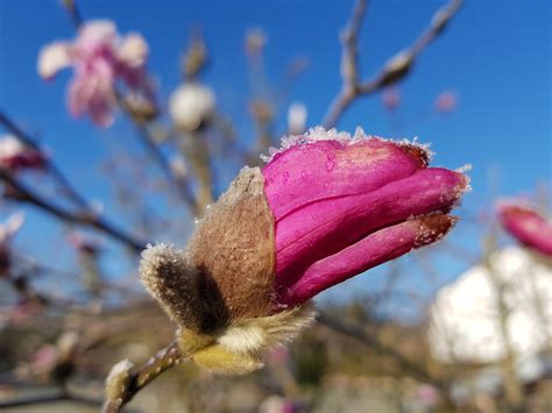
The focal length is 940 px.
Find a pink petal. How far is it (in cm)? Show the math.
Position in the image: (360, 216)
Edges: (278, 249), (462, 175)
Apparent span = √((462 − 278)² + (249 − 175)²) = 198 px
Real span ≈ 2.8 cm
Depth = focal length × real span ÷ apparent span = 940 × 2.8 ÷ 198 = 13.3 cm
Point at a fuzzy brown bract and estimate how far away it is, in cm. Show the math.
Position in the image: (226, 282)
Edges: (224, 372), (245, 168)
Apparent span = √((245 − 224)² + (372 − 168)²) = 205 px
Real span ≈ 3.0 cm
Depth = focal length × real span ÷ apparent span = 940 × 3.0 ÷ 205 = 13.8 cm
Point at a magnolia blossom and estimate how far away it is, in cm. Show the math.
Position in the image: (296, 240)
Edges: (170, 317), (429, 156)
Apparent span = √((429 − 170)² + (317 − 156)²) = 305 px
Real span ≈ 4.3 cm
Depth = focal length × real span ÷ apparent span = 940 × 4.3 ÷ 305 = 13.3 cm
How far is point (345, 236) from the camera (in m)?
0.132
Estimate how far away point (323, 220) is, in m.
0.131
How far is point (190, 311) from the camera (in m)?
0.138
